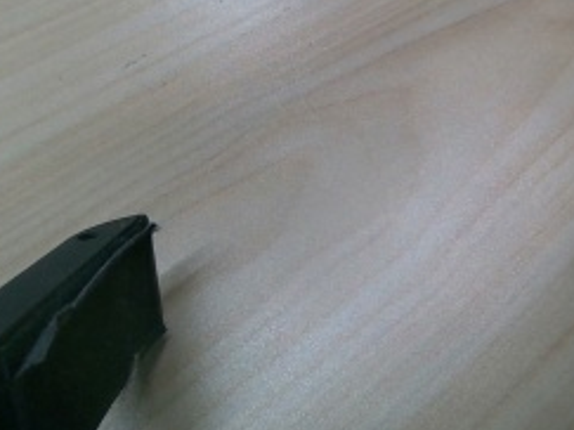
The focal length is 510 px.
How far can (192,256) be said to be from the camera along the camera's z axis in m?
0.111

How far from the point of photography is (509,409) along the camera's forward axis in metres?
0.091

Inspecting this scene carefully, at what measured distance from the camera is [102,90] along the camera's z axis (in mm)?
132

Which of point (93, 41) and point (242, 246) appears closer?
point (242, 246)

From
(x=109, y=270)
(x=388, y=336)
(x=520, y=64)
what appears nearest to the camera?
(x=109, y=270)

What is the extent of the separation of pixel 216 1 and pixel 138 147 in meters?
0.049

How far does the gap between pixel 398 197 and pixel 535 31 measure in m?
0.062

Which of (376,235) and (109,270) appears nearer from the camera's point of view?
(109,270)

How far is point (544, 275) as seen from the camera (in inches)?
3.94

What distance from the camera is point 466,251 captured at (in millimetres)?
104

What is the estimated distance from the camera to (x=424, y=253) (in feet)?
0.345

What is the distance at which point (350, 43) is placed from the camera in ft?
0.430

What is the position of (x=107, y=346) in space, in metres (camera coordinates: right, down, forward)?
(-0.025, 0.019, 0.077)

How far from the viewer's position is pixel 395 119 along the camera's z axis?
0.120 meters

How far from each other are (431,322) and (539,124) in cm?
5.6

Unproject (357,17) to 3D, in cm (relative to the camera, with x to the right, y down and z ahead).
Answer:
(1.9, -5.3, 13.5)

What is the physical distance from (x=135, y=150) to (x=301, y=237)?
0.148 ft

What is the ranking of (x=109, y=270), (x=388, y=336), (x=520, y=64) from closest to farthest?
(x=109, y=270)
(x=388, y=336)
(x=520, y=64)

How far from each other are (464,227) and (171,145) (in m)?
0.069

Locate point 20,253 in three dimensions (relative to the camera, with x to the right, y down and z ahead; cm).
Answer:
(-5.6, 0.8, 11.6)

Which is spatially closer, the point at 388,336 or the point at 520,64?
the point at 388,336

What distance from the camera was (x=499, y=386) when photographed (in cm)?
9.3

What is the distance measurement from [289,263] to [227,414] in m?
0.031
